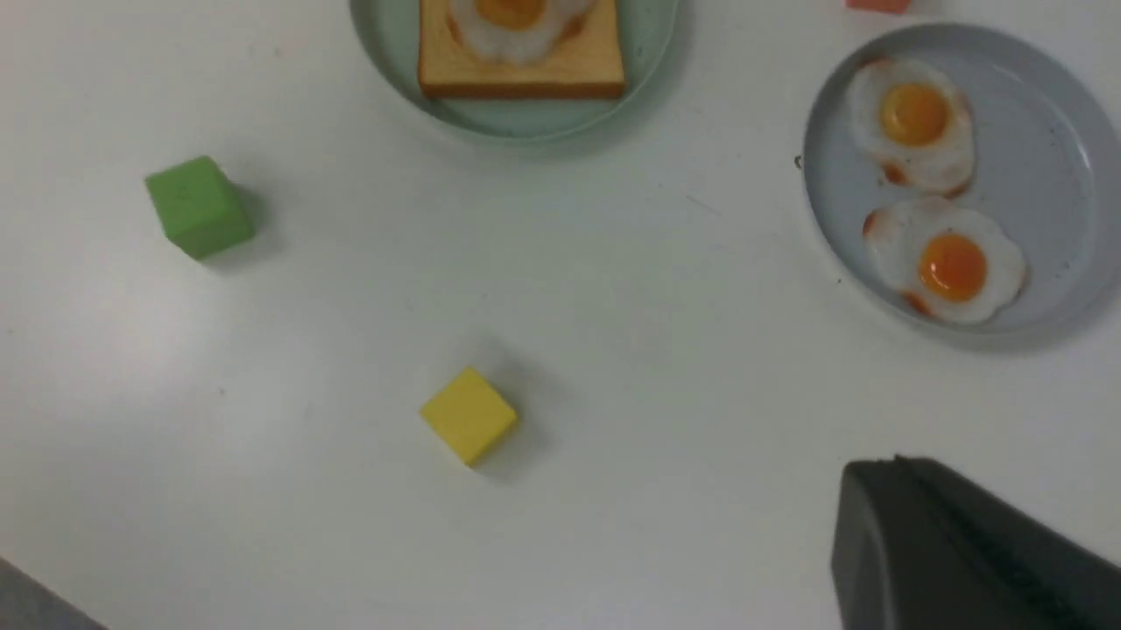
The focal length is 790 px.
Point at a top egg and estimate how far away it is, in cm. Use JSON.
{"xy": [511, 29], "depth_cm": 44.6}
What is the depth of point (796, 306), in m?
0.45
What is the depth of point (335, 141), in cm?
45.5
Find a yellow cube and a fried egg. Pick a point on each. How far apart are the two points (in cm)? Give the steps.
Yellow cube: at (468, 414), depth ≈ 38.9 cm
Fried egg: at (943, 255), depth ≈ 44.4 cm
Difference in the image plane ≈ 27.0 cm
Depth difference = 44.4 − 38.9 = 5.5 cm
Total distance = √(difference in the image plane² + depth difference²) = √(27.0² + 5.5²) = 27.6 cm
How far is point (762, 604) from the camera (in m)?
0.41
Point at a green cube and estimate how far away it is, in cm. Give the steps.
Pixel: (200, 211)
Edge pixels: (181, 164), (218, 251)
Size in the image = √((218 − 181)² + (251 − 164)²) = 95 px
Actual size ≈ 4.8 cm
Depth = focal length × actual size ÷ size in the image = 790 × 4.8 ÷ 95 = 39.9 cm
